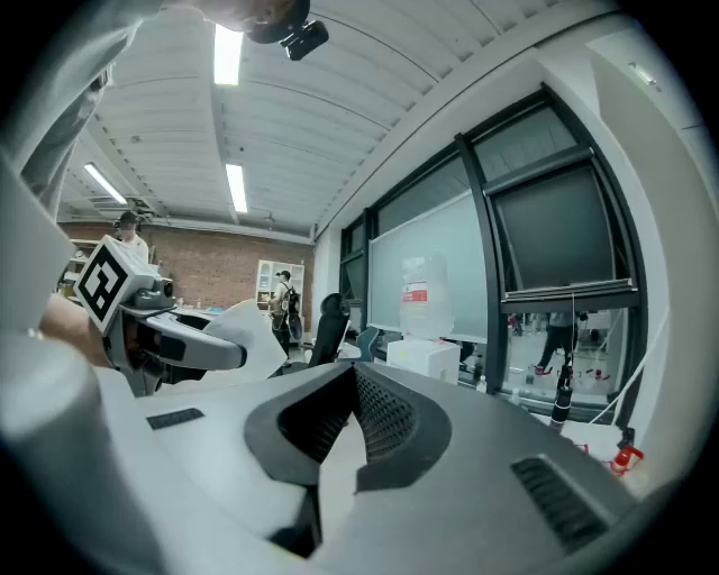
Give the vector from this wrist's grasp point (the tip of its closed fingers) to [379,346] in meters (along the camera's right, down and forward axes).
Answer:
(0.341, 0.889, 2.241)

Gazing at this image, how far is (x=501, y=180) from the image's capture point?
0.870 metres

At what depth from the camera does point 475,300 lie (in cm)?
111.7

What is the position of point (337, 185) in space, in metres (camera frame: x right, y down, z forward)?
(-0.296, -1.539, 2.506)

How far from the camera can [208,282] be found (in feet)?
9.839

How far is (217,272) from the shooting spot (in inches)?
122.57

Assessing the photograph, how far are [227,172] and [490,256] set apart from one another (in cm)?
275.5

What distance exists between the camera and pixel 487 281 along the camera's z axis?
97.3cm

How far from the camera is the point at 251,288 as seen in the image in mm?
3395

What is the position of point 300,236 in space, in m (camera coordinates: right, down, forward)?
(-1.339, -1.090, 3.912)

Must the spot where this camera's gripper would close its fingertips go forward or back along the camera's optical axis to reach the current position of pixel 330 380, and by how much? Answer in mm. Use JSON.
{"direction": "back", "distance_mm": 25}

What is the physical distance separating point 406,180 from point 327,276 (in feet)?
7.015

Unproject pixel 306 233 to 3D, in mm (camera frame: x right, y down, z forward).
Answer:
(-1251, -1217, 4073)

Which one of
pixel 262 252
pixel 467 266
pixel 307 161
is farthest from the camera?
pixel 262 252

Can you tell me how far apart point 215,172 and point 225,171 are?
33.6cm

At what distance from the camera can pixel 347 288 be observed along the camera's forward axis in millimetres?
3193

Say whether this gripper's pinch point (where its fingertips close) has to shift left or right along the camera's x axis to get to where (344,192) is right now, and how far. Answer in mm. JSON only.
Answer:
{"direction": "left", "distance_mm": 181}

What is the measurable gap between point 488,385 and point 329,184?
3.056 m

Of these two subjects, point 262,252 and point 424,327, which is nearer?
point 424,327

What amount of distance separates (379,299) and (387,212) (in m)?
1.265

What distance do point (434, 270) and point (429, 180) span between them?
1.462 meters

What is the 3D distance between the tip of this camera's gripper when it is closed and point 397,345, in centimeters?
84.5

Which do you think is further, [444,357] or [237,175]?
[237,175]

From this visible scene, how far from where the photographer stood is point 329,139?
1.642 m

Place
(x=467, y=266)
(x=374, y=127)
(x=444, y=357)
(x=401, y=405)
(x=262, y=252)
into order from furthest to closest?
(x=262, y=252), (x=374, y=127), (x=467, y=266), (x=444, y=357), (x=401, y=405)

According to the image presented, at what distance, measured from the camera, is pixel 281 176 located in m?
2.220

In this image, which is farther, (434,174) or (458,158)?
(434,174)
